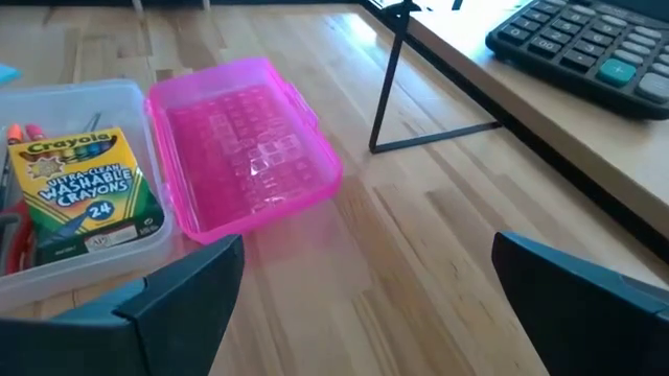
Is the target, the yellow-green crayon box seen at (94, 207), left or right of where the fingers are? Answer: left
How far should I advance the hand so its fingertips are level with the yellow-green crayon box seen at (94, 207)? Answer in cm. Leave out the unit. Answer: 11.3
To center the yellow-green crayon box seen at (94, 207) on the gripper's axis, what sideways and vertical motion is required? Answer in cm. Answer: left 17.7, then down 3.6
